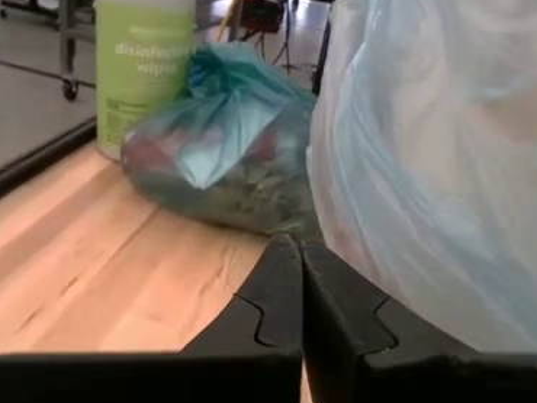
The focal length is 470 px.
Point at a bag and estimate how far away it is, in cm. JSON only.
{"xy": [214, 154], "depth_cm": 44.7}
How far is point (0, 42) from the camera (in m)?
3.44
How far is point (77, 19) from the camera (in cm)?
271.5
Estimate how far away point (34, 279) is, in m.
0.38
